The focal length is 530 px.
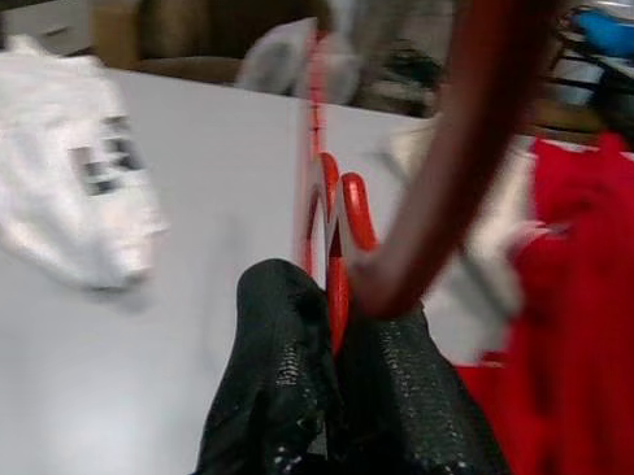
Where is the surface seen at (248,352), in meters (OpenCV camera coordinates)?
(-0.009, 0.015, 0.069)

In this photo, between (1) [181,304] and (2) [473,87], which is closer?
(2) [473,87]

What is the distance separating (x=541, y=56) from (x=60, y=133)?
0.479 metres

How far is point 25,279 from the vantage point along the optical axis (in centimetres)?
30.5

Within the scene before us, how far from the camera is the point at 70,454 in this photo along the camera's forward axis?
0.219 meters

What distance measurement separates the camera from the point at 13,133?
438 mm

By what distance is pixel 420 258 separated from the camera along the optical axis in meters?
0.067

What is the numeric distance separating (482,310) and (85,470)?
25.0 centimetres

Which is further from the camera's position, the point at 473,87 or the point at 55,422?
the point at 55,422

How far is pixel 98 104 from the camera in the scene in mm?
556

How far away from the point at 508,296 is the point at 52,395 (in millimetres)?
265

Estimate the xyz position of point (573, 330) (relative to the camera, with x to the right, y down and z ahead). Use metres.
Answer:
(0.118, 0.043, 0.249)

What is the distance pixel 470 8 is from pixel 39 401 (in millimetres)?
251

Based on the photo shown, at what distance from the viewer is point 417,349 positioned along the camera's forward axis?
2.73 inches

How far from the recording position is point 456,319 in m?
0.338

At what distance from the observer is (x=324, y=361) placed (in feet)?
0.225

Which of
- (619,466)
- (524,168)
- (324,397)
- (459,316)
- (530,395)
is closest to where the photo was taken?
(324,397)

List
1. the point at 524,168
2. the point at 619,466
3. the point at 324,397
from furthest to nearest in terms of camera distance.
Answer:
the point at 524,168, the point at 619,466, the point at 324,397

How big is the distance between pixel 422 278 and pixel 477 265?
310 millimetres

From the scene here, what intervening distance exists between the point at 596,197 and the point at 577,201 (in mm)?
16

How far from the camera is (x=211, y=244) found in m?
0.368

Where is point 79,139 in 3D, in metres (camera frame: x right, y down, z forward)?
(-0.213, -0.088, 0.459)

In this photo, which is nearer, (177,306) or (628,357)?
(628,357)
